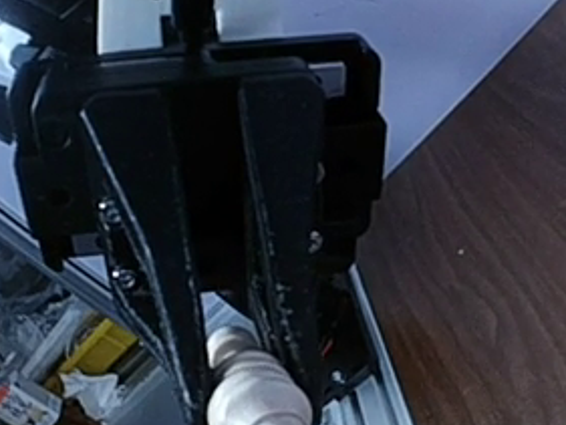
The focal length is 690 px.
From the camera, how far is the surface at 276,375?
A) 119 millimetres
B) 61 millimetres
A
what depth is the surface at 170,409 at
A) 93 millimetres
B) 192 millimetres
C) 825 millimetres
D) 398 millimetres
C
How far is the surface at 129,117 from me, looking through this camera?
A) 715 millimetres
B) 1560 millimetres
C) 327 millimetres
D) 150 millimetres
D
